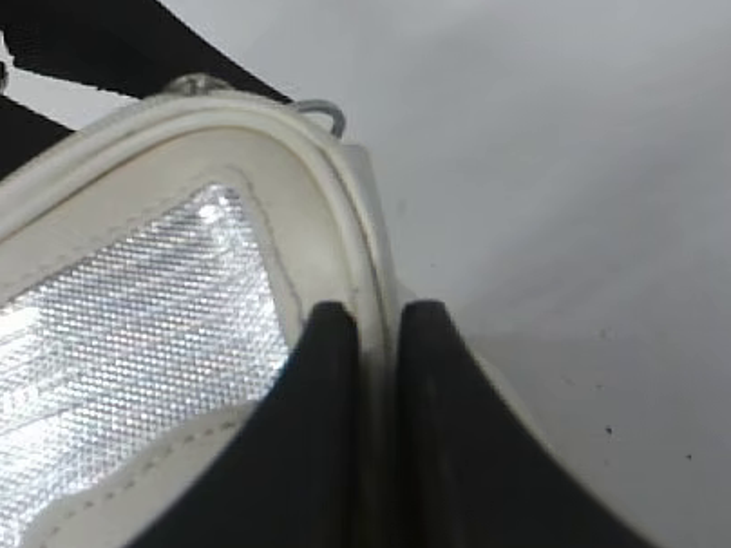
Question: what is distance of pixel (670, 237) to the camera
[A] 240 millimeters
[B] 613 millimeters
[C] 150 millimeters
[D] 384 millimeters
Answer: A

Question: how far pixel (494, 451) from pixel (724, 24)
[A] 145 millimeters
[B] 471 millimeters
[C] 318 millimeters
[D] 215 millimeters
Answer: D

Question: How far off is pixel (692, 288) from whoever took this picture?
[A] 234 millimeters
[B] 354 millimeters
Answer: A

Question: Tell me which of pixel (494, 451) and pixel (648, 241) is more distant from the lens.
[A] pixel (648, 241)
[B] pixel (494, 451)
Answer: A

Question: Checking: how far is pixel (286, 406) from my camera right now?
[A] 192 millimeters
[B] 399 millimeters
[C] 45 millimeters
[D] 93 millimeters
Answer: D

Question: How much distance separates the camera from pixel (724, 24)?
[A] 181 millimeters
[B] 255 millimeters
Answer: B

